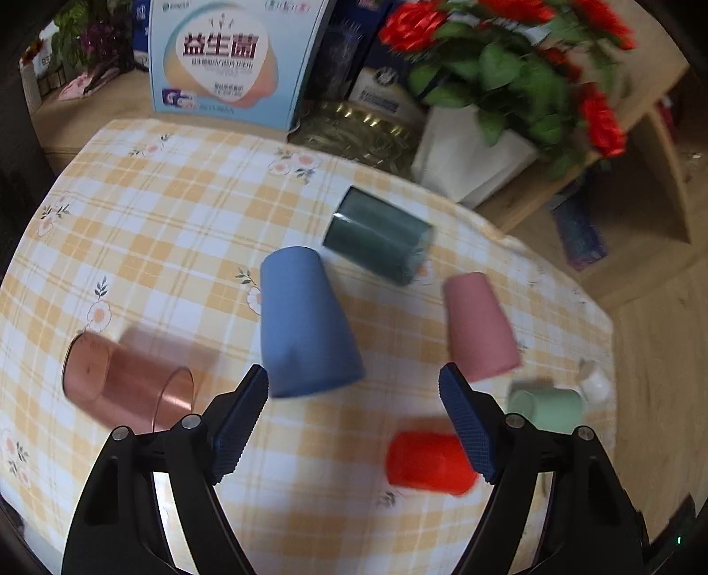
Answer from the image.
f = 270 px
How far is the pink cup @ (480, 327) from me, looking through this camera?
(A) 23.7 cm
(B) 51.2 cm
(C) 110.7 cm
(A)
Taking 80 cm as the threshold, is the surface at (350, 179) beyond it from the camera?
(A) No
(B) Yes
(A)
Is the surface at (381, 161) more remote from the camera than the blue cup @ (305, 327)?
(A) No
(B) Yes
(B)
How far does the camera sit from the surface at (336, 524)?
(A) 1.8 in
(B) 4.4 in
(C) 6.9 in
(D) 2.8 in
(C)
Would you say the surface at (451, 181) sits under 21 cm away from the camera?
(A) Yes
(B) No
(B)
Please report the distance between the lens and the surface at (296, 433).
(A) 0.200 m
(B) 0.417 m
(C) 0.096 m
(A)
